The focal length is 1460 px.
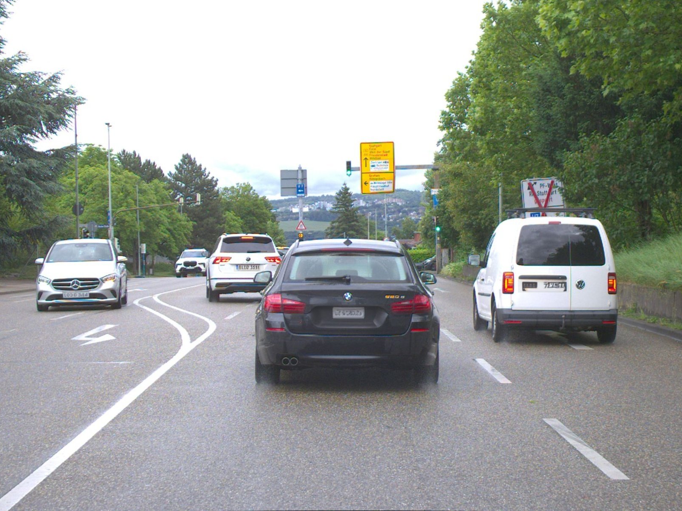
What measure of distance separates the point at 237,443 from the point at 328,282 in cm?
304

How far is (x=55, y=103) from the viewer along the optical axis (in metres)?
67.9

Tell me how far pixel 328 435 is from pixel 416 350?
2190mm

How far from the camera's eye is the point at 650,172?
30.8 m

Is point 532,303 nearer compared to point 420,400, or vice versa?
point 420,400

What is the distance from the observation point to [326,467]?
9.53m

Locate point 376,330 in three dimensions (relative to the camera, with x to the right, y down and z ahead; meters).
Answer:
(0.32, 0.68, 13.33)

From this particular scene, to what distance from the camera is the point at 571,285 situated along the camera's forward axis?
19.7m

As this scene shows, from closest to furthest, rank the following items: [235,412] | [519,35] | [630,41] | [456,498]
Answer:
[456,498], [235,412], [630,41], [519,35]

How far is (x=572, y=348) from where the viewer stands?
20295 millimetres

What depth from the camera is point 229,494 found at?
8.62 m

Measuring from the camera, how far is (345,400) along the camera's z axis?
44.5 ft

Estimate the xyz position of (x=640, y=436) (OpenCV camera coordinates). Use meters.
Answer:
(2.28, 1.37, 11.09)

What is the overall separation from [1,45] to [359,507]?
61.1 metres

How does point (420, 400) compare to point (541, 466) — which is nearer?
point (541, 466)

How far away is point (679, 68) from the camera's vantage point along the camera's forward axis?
89.1 feet

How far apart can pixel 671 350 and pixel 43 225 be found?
63.2 metres

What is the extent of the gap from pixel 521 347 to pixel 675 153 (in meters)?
12.7

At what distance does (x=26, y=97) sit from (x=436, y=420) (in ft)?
178

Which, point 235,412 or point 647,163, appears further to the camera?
point 647,163

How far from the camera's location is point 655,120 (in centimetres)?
3280

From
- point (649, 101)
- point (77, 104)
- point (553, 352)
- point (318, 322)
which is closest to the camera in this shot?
point (318, 322)

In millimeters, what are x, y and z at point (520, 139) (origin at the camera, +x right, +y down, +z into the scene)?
(5781, -3719, 47018)
